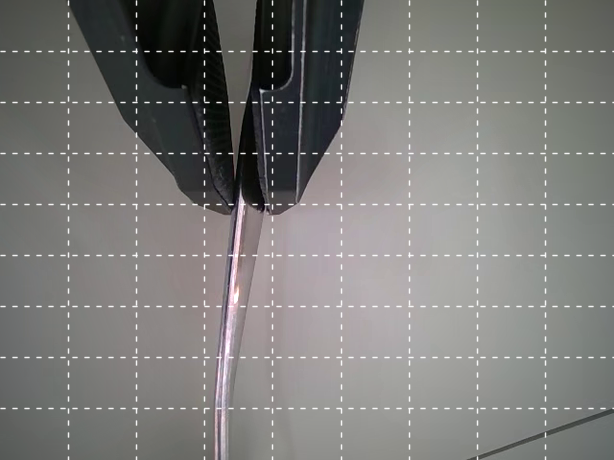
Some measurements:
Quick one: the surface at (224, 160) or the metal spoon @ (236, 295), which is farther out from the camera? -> the metal spoon @ (236, 295)
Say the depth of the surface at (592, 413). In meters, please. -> approx. 0.138 m
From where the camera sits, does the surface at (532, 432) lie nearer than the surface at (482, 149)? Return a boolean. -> false
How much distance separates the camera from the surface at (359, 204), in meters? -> approx. 0.103 m
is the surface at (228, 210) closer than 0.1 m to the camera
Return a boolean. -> true
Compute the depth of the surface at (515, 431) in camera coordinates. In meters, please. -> approx. 0.138 m
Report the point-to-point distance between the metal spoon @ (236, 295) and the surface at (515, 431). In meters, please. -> approx. 0.118 m
